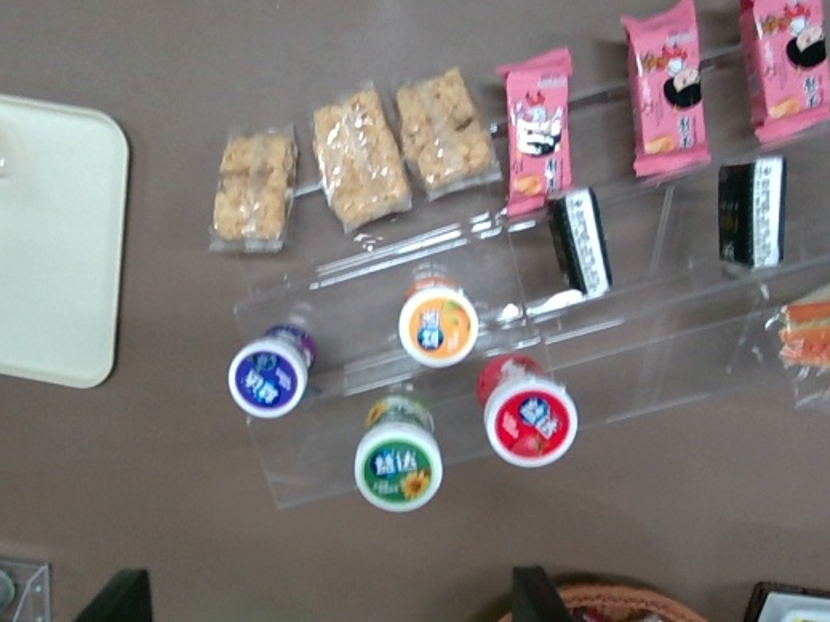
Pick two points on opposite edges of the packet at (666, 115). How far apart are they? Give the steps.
Physical size: about 12.1 cm
Edge pixels: (658, 14), (672, 172)
Size in pixels = sqrt((672 - 658)^2 + (172 - 14)^2) = 159 px
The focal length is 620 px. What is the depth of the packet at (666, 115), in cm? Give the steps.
Distance = focal length * physical size / size in pixels = 620 * 12.1 / 159 = 47.2 cm
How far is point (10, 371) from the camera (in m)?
0.63
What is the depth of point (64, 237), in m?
0.59
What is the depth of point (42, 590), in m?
0.68
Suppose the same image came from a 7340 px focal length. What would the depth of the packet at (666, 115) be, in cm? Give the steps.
Distance = focal length * physical size / size in pixels = 7340 * 12.1 / 159 = 558.6 cm
